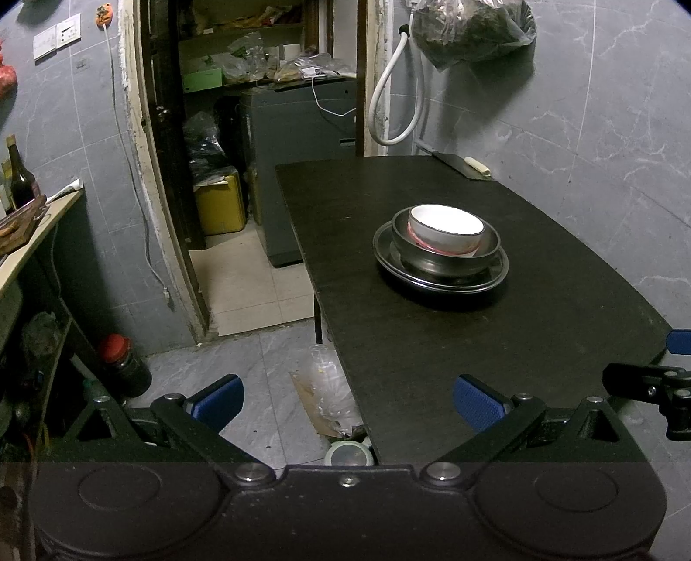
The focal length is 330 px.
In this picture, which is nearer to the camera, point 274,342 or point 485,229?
point 485,229

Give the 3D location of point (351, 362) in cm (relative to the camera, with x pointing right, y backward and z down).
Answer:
(0.5, -28.3, 7.2)

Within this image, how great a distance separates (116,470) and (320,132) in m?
1.399

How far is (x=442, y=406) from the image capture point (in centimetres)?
24.5

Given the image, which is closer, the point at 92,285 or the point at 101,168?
the point at 101,168

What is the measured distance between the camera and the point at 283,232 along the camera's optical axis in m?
1.545

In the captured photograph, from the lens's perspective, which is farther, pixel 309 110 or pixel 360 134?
pixel 309 110

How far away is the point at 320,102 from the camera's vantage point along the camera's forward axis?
119.6 centimetres

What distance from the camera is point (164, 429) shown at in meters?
0.073

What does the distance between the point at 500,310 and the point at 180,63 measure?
2.175 m

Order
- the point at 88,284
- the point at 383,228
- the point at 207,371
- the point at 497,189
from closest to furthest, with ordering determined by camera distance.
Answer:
the point at 383,228, the point at 497,189, the point at 88,284, the point at 207,371

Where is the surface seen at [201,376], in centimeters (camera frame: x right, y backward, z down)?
(-55.0, -112.3, 35.9)

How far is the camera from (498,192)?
62.5cm

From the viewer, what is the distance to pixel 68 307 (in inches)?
34.56

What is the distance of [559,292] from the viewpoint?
14.29 inches

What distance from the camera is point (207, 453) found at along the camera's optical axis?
0.197ft

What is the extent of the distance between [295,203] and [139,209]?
2.110 feet

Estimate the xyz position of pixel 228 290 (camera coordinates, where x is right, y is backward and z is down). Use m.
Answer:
(-0.560, -1.503, 0.045)

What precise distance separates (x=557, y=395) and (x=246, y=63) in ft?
7.104

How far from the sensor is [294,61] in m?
1.260

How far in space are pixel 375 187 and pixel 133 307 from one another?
980 mm

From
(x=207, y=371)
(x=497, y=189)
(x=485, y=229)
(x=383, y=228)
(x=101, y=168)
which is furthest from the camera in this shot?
(x=207, y=371)

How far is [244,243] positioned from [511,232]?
1.609 m
